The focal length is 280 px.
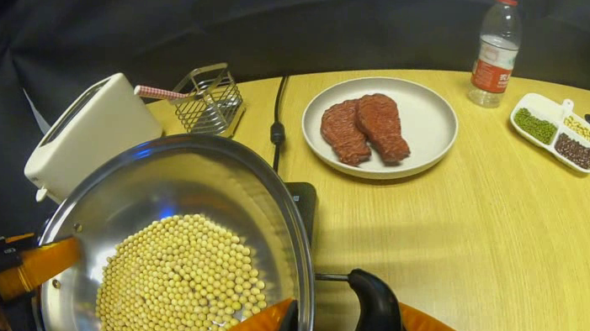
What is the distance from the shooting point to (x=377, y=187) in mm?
296

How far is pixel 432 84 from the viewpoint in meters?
0.416

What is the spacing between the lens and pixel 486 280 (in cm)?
18.4

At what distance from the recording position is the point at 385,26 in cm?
40.6

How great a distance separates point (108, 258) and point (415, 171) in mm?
351

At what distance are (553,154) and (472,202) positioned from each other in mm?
172

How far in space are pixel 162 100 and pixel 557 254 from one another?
768 millimetres

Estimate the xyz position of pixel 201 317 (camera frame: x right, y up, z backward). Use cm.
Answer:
(-7.7, -12.7, -16.7)

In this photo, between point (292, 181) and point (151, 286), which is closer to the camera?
point (151, 286)

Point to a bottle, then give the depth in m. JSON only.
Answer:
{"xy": [496, 49], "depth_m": 0.270}

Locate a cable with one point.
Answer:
(278,112)

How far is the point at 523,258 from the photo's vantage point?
183 mm

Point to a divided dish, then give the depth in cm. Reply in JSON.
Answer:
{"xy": [557, 131], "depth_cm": 25.7}

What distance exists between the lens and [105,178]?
0.219m

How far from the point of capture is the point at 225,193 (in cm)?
20.9

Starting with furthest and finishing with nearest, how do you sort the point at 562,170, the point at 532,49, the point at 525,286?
the point at 532,49, the point at 562,170, the point at 525,286

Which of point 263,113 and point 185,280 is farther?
point 263,113

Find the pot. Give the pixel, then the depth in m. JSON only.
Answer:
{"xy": [166, 176], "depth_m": 0.229}

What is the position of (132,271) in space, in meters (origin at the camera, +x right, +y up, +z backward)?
(-0.162, -0.107, -0.206)

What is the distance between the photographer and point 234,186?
19.9 centimetres

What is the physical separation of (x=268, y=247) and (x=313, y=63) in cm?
42.8
